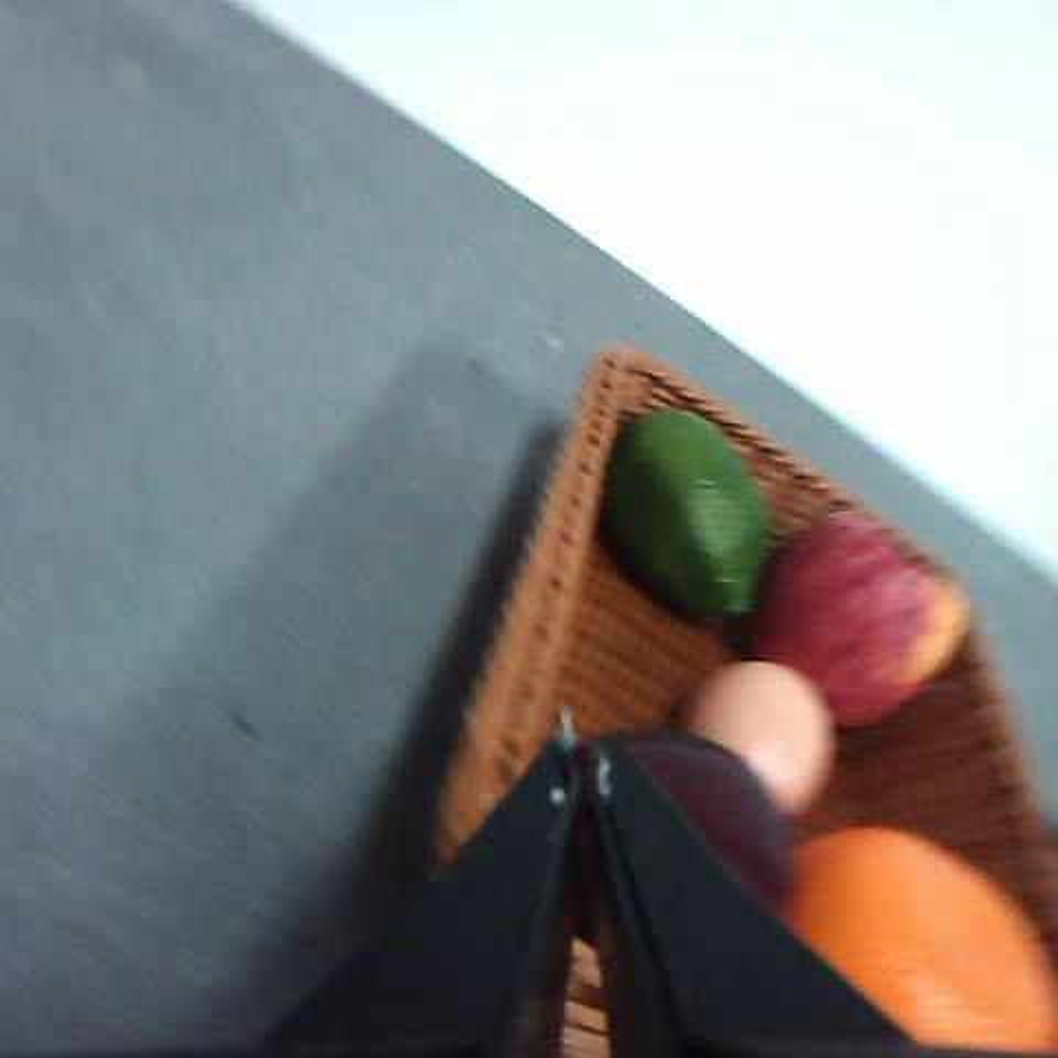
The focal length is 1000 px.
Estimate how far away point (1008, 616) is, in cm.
65.9
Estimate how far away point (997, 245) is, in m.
0.670
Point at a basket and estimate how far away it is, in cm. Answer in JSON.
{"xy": [523, 664], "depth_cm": 22.2}
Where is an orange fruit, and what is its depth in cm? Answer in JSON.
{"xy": [922, 937], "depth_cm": 23.0}
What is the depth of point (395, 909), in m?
0.236
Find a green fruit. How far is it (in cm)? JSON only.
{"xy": [686, 514], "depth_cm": 35.8}
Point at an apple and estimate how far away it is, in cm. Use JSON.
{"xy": [856, 620], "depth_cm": 35.0}
